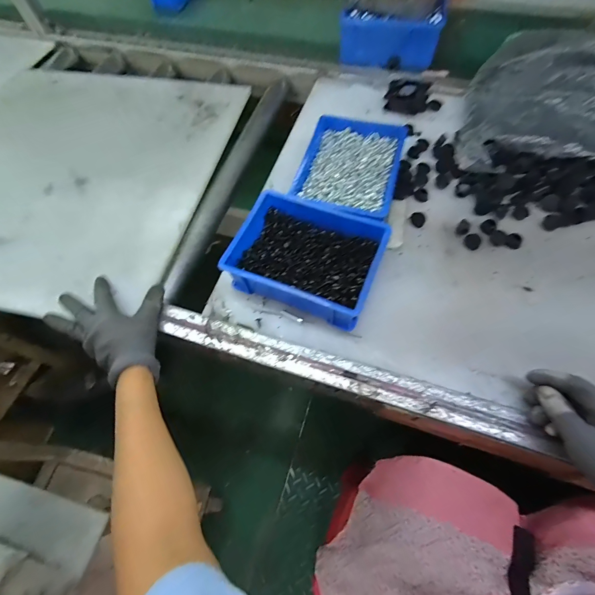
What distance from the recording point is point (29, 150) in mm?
622

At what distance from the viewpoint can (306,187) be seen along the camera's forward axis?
488mm

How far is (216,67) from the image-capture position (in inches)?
28.88

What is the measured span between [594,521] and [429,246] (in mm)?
432

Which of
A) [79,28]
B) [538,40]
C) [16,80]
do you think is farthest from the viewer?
[79,28]

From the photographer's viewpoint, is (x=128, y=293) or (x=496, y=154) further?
(x=496, y=154)

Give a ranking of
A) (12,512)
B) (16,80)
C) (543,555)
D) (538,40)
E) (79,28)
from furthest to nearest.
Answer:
(79,28)
(16,80)
(538,40)
(543,555)
(12,512)

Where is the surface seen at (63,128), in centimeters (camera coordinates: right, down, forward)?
(-47.9, -34.7, 65.1)

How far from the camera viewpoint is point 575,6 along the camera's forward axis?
767mm

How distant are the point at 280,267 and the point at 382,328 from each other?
165 millimetres

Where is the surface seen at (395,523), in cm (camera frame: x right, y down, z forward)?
(13.9, 32.0, 45.2)

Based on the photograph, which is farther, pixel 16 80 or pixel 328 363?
pixel 16 80

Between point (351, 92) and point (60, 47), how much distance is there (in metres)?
0.76

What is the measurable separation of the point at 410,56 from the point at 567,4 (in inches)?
19.30

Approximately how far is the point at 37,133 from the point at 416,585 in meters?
1.00

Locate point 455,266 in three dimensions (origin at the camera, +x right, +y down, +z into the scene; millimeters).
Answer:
(236, -46, 476)

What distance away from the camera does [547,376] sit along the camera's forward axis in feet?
1.16

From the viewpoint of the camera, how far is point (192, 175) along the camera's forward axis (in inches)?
22.75

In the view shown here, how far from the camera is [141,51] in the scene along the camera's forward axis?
777 mm

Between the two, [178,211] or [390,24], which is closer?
[178,211]

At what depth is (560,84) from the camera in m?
0.54

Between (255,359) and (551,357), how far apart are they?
1.253 ft

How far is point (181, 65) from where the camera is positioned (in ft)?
2.50
